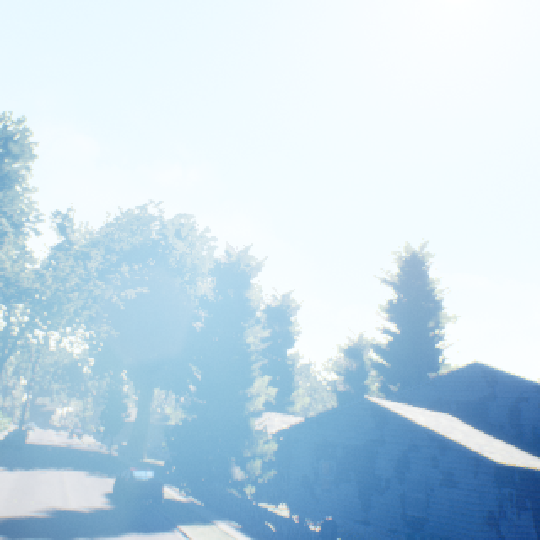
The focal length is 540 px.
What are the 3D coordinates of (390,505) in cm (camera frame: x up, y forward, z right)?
(-1031, 2500, 511)

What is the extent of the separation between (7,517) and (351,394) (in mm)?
47994

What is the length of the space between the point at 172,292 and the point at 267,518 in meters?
40.6

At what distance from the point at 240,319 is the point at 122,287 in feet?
110

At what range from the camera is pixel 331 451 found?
2814 centimetres

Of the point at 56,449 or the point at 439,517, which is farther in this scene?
the point at 56,449

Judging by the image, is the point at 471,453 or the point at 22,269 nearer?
the point at 471,453

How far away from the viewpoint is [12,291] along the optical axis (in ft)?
124

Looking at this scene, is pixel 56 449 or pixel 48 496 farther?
pixel 56 449

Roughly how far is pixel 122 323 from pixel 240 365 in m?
33.2

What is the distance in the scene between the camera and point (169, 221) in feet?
214

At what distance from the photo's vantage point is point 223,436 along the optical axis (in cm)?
3174

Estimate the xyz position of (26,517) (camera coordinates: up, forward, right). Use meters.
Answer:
(-9.52, 20.36, -9.47)

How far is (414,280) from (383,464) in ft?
115

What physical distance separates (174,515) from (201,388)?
7922 millimetres

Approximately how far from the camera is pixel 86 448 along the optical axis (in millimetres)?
71893

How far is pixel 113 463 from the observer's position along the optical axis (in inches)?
2076

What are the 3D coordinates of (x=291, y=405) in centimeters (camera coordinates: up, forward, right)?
(-1528, 6232, 199)

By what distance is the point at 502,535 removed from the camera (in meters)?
23.3

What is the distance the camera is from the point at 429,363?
5490cm

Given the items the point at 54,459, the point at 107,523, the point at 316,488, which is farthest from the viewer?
the point at 54,459

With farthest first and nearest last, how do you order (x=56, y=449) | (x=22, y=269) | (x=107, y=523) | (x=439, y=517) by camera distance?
(x=56, y=449) > (x=22, y=269) > (x=439, y=517) > (x=107, y=523)

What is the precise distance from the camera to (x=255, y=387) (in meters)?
33.6
